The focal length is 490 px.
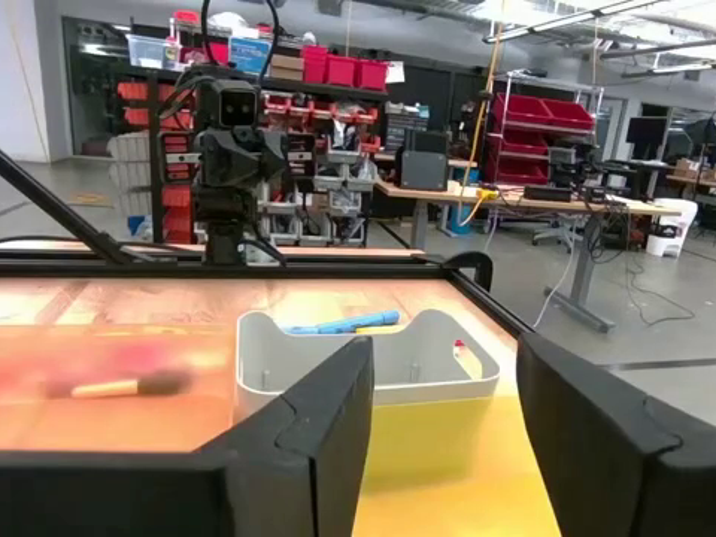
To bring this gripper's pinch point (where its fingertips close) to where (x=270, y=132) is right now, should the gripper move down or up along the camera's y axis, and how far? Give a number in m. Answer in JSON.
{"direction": "up", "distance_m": 0.184}

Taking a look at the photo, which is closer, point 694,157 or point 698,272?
point 698,272

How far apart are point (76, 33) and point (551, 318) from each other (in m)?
5.166

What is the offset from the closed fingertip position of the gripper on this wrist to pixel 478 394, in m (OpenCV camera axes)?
(0.067, 0.071, 0.231)

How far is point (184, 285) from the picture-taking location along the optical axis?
70.1 cm

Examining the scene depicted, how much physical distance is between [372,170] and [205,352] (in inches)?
78.00

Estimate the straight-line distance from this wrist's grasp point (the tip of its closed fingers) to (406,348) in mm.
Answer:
365

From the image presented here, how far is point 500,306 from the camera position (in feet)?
2.201

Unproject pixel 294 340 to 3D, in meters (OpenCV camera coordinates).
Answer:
(-0.056, 0.065, 0.442)

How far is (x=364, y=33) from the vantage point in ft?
16.745

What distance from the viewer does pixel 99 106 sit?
16.874ft

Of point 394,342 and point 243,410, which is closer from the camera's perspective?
point 243,410

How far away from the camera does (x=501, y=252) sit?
4.251 meters

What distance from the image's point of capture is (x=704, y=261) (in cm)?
445.0

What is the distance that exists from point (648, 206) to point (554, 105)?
7.667 feet

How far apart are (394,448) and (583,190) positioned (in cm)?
279.4

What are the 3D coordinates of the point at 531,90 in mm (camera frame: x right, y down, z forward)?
(1936, -1984, 5238)

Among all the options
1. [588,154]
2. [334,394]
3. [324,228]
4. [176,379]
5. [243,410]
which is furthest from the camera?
[588,154]

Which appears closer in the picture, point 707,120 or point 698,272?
point 698,272

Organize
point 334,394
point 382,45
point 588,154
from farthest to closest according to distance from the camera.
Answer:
point 382,45
point 588,154
point 334,394

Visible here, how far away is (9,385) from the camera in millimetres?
423

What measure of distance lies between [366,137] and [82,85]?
409.4 centimetres

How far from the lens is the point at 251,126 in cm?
59.4

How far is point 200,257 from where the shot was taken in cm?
78.3

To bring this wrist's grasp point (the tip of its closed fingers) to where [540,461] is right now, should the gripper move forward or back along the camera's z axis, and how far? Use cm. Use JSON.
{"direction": "back", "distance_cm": 1.9}

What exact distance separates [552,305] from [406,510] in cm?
305.6

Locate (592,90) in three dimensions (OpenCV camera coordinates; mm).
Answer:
(2591, -1967, 5131)
